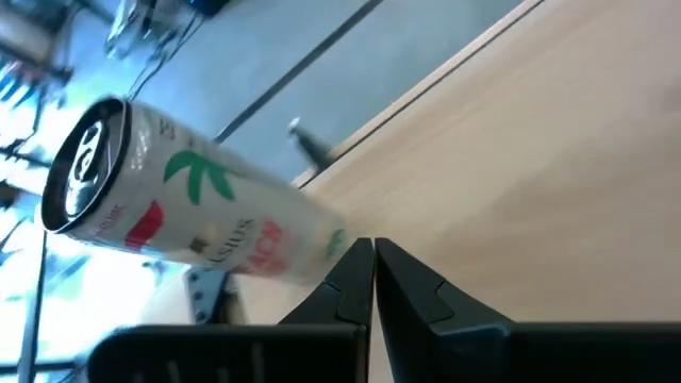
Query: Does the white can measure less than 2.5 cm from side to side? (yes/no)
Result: no
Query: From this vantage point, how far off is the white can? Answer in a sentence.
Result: The camera is 12.6 cm from the white can.
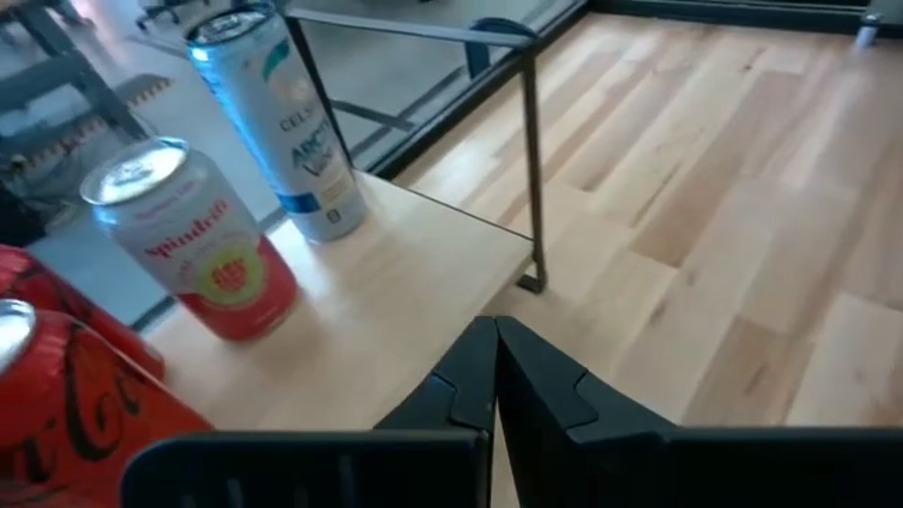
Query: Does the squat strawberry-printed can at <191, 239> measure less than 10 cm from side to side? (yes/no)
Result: yes
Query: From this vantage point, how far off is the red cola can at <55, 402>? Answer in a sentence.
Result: The camera is 16.4 cm from the red cola can at <55, 402>.
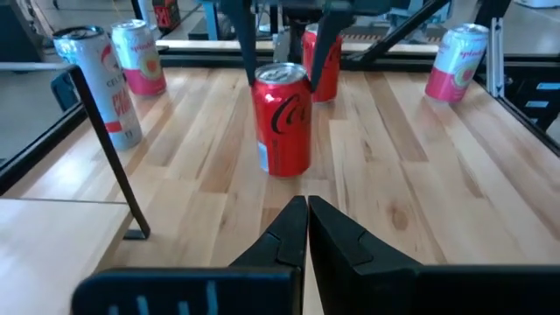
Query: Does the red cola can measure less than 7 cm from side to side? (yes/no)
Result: yes
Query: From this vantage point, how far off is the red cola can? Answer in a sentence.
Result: The camera is 29.1 cm from the red cola can.
